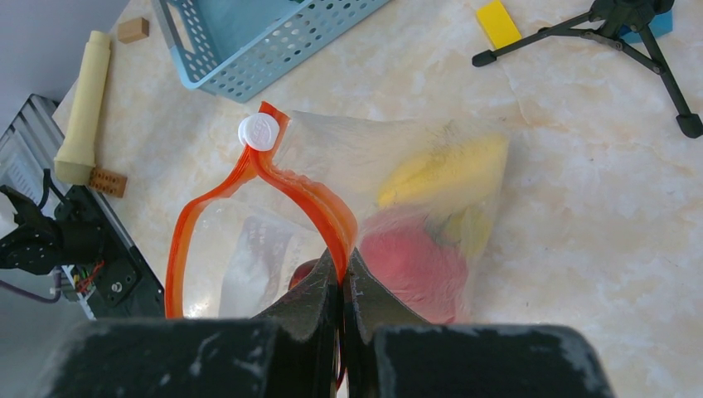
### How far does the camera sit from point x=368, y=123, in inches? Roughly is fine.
Judging by eye, point x=368, y=123 is 16 in from the camera.

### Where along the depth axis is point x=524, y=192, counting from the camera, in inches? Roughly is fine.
The depth of point x=524, y=192 is 14 in.

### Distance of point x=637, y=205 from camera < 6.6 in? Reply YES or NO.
NO

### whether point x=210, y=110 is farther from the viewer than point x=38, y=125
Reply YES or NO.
NO

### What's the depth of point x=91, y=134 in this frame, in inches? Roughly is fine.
From where the picture was taken, point x=91, y=134 is about 21 in away.

